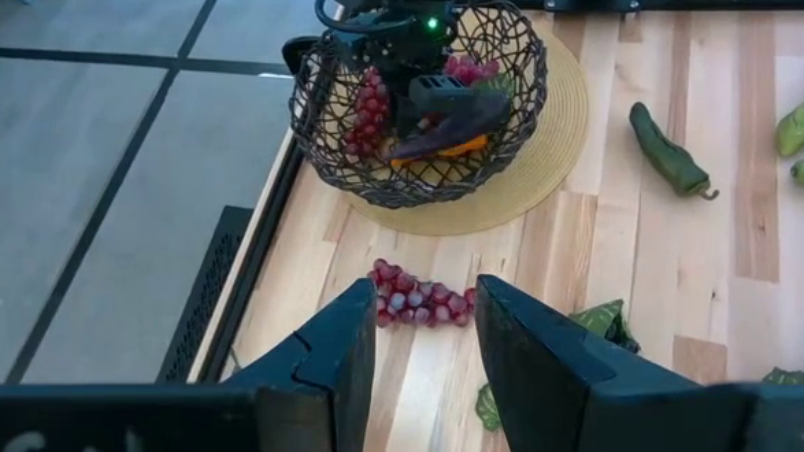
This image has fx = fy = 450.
Lateral offset, tool tip to the dark eggplant at (454, 110)? Measured left/right from the fingertips, the dark eggplant at (454, 110) sits 6cm right.
Along the tool's up/down axis, how far is the dark eggplant at (454, 110) from the gripper's pointing line? The gripper's vertical error to the dark eggplant at (454, 110), expressed in its own frame, is 1cm up.
If I'm looking through this camera, how far away is the dark eggplant at (454, 110)? The dark eggplant at (454, 110) sits 42cm from the camera.
